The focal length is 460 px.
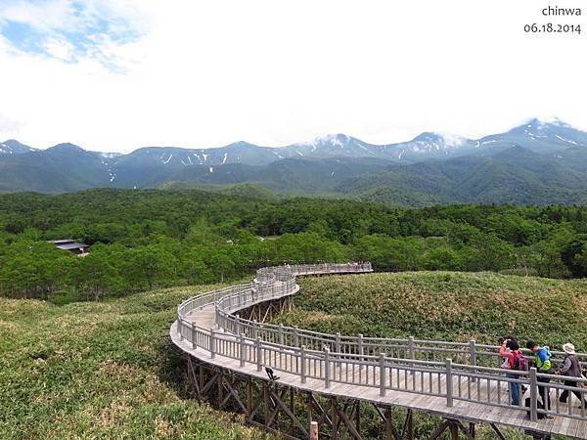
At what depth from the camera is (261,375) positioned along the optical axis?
52.5ft

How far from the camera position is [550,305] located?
3666 centimetres

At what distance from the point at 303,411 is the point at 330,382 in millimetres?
5440

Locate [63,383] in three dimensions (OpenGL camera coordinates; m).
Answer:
(-9.61, -6.83, -19.06)

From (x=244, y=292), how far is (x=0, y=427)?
18036mm

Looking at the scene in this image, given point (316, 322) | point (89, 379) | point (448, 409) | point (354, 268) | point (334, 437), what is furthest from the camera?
point (354, 268)

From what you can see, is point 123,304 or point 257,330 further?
point 123,304

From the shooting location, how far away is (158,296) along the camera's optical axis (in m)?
43.8

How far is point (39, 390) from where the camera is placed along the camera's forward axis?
18250 millimetres

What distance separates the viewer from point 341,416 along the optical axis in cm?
1466

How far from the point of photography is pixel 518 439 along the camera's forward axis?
1681cm

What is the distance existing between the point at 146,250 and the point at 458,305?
4606cm

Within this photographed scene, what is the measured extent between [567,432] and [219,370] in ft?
38.8

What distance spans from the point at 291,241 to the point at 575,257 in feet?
140

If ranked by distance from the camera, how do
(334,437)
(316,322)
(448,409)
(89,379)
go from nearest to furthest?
(448,409) < (334,437) < (89,379) < (316,322)

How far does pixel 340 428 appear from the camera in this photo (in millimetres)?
18578

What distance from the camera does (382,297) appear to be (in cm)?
3997

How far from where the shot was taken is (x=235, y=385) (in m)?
19.2

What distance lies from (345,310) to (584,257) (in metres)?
41.0

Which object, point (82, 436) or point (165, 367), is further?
point (165, 367)

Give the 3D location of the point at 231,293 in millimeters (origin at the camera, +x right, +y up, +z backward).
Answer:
(-4522, -5376, -33281)

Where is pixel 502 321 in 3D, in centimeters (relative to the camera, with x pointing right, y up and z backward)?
(1585, -768, -3469)

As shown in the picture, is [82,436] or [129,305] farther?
[129,305]
